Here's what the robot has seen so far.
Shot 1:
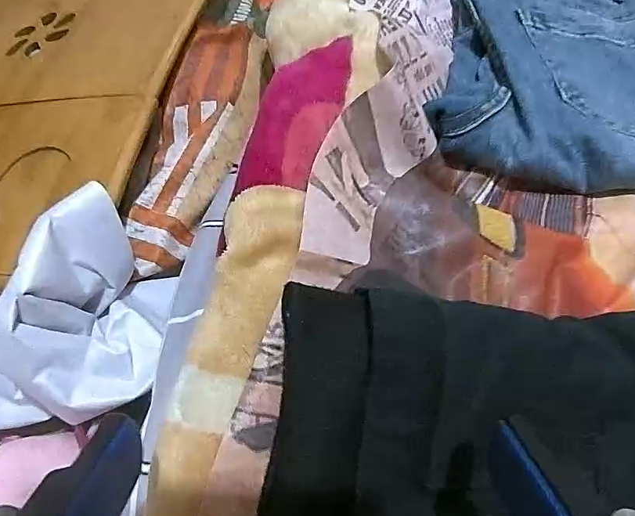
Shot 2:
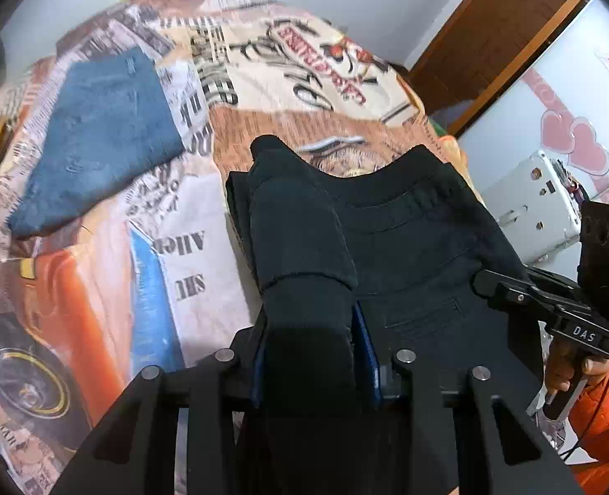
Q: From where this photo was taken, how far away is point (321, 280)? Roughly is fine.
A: about 10 cm
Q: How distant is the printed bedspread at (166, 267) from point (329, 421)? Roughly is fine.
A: about 15 cm
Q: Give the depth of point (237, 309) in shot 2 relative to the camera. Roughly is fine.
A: about 16 cm
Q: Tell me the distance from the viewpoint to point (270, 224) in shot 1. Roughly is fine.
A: about 17 cm
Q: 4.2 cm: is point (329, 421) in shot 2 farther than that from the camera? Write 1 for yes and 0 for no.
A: 1
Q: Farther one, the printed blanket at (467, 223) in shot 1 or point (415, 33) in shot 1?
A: point (415, 33) in shot 1
